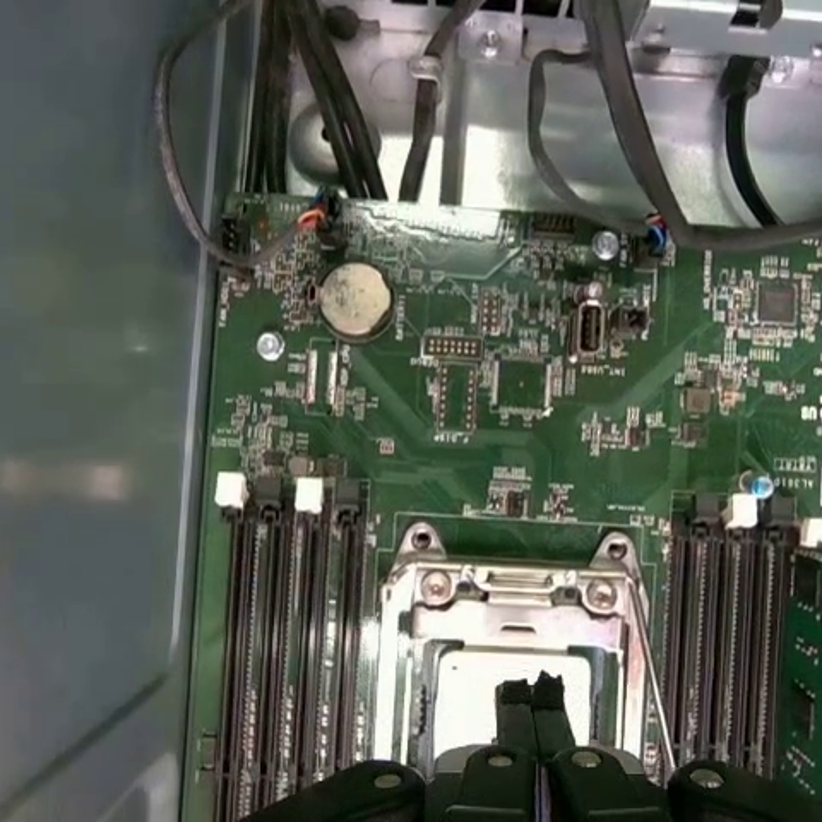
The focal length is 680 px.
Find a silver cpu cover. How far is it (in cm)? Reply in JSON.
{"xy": [506, 603], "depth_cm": 18.7}
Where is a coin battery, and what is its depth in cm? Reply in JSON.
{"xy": [355, 300], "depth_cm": 18.8}
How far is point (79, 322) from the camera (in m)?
0.131
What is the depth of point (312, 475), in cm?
19.2
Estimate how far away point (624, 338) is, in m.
0.197
